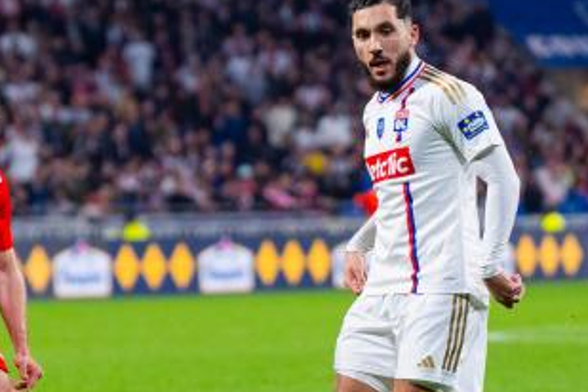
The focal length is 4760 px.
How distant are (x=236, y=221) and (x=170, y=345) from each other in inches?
943

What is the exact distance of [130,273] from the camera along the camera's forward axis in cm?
6891

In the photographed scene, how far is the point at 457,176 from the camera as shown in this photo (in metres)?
17.5

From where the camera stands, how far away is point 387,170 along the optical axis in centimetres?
1770

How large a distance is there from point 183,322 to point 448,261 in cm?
3763

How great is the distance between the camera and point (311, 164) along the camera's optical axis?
263ft

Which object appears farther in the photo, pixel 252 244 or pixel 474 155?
pixel 252 244

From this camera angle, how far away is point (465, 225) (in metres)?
17.6

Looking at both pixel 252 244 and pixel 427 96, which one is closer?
pixel 427 96

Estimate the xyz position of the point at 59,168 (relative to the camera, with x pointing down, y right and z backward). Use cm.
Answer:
(-43, -364, -7405)

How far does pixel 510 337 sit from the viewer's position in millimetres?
47509

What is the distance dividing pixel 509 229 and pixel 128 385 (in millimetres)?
20597

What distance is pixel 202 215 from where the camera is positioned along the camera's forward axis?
70.9 meters

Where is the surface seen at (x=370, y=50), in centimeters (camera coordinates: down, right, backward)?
(-53, 28, -1745)

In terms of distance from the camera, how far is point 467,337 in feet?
56.9

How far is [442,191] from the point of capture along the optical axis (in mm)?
17494

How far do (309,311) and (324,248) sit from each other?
1232cm

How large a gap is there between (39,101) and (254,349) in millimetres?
34401

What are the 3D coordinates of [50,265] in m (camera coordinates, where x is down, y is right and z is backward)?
(0.99, -3.48, -67.96)

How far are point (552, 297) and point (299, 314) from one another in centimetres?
697

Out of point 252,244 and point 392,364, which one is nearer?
point 392,364
